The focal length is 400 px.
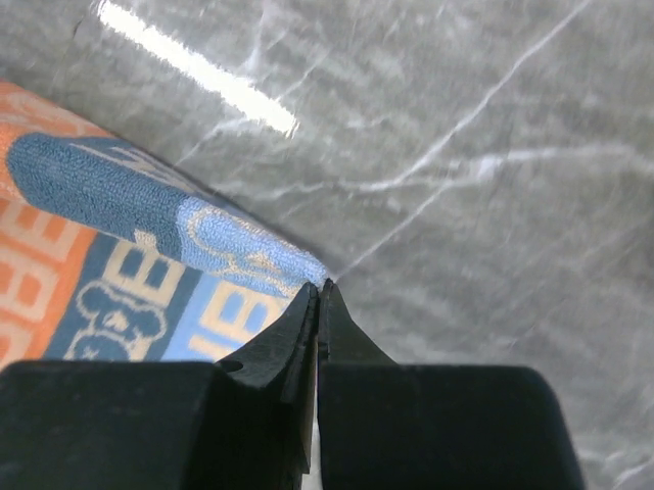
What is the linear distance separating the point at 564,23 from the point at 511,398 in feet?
0.814

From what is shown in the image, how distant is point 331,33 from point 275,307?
0.152 metres

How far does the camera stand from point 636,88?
0.714ft

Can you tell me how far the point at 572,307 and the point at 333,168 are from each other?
6.42 inches

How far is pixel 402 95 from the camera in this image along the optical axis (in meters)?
0.219

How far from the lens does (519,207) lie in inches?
8.96

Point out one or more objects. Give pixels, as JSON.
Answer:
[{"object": "towel", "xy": [195, 219]}]

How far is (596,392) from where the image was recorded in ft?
0.801

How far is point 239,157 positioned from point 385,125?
0.273ft

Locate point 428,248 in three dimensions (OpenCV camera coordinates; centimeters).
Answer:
(5.4, 0.3, 23.1)

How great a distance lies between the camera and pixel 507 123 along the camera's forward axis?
0.221 metres

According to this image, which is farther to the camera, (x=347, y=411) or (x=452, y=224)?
(x=452, y=224)

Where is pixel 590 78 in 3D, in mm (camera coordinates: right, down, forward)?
(139, -90, 217)

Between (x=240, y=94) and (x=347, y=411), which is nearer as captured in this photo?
(x=347, y=411)

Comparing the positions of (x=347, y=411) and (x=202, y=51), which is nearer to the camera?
(x=347, y=411)

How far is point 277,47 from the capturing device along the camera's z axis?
21.5 cm

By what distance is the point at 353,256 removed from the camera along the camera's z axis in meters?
0.232

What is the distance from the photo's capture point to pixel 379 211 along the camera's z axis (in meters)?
0.228
